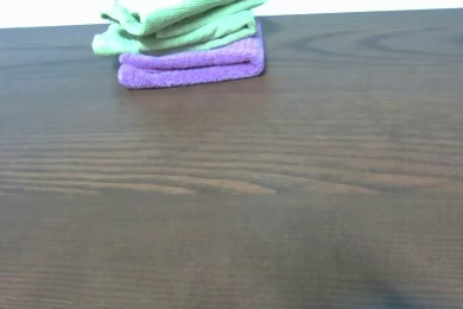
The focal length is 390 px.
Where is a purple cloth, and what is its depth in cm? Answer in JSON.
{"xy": [235, 62], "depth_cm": 40.5}
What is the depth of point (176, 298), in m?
0.23
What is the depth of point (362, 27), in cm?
48.6
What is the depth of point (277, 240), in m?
0.26
